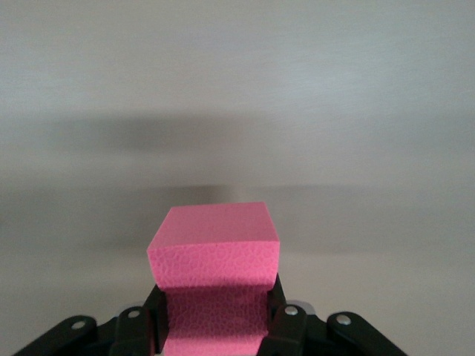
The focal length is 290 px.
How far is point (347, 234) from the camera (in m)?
0.265
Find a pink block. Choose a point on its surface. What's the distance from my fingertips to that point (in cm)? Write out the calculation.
Where the fingertips would meet: at (220, 283), depth ≈ 16.4 cm
Pink block: at (213, 254), depth ≈ 12.6 cm
Forward = object depth − fingertip depth = 12.6 − 16.4 = -3.8 cm
Right of the fingertips ≈ -0.1 cm
Down from the fingertips ≈ -2.7 cm
Distance = √(forward² + right² + down²) = √((-3.8)² + (-0.1)² + (-2.7)²) = 4.7 cm
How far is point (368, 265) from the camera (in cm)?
27.3
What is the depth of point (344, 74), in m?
0.229
